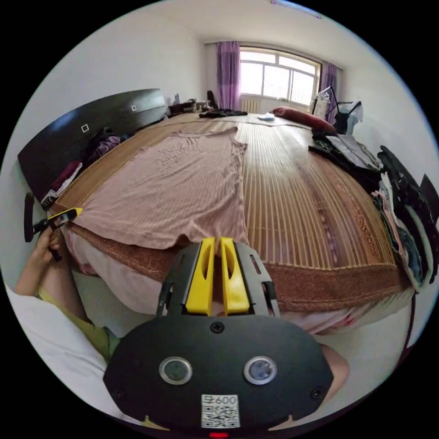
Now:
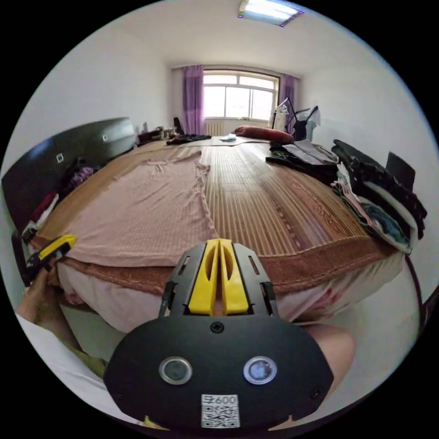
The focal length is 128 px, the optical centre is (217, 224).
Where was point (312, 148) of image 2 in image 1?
[356, 147]
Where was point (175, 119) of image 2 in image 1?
[209, 92]
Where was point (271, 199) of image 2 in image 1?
[314, 197]
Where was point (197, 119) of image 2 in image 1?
[232, 94]
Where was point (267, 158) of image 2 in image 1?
[309, 147]
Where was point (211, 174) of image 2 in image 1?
[248, 154]
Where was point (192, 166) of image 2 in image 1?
[227, 142]
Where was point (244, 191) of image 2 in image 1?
[284, 180]
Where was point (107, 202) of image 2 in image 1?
[132, 174]
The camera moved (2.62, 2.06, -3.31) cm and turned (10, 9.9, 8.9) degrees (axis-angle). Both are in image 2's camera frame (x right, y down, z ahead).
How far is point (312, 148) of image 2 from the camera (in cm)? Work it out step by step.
Match in image 1: (356, 147)
Lens distortion: too large to triangulate
Depth by eye: about 57.5 cm
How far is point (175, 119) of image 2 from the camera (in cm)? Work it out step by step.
Match in image 1: (209, 92)
Lens distortion: too large to triangulate
Depth by eye: about 315.9 cm
